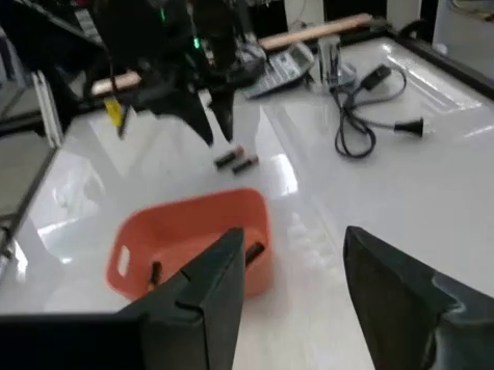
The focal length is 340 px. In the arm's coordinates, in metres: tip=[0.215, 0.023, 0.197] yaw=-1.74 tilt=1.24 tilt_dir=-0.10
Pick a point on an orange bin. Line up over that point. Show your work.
Orange bin: at (167, 233)
Going straight down, the gripper lands: below the image
Error right in the image ≈ -0.160 m
Error up in the image ≈ 0.182 m
Image right, in the arm's axes = (cos(yaw), sin(yaw)) = (cos(-1.74), sin(-1.74)) = (-0.168, -0.986)
Image up, in the arm's axes = (-sin(yaw), cos(yaw)) = (0.986, -0.168)
Move = error right · image right + error up · image up = -0.160 · (-0.168, -0.986) + 0.182 · (0.986, -0.168) = (0.206, 0.127) m
Goal = tip + move = (0.215, 0.023) + (0.206, 0.127) = (0.421, 0.150) m
Distance to move = √(0.206² + 0.127²) = 0.242 m
Already lined up (within 0.02 m)? 0.242 ≥ 0.02, so no
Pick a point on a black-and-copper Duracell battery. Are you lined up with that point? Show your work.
Black-and-copper Duracell battery: at (227, 159)
Going straight down, the gripper lands: below the image
Error right in the image ≈ -0.111 m
Error up in the image ≈ 0.327 m
Image right, in the arm's axes = (cos(yaw), sin(yaw)) = (cos(-1.74), sin(-1.74)) = (-0.168, -0.986)
Image up, in the arm's axes = (-sin(yaw), cos(yaw)) = (0.986, -0.168)
Move = error right · image right + error up · image up = -0.111 · (-0.168, -0.986) + 0.327 · (0.986, -0.168) = (0.341, 0.055) m
Goal = tip + move = (0.215, 0.023) + (0.341, 0.055) = (0.556, 0.078) m
Distance to move = √(0.341² + 0.055²) = 0.345 m
Lined up (within 0.02 m)? 0.345 ≥ 0.02, so no
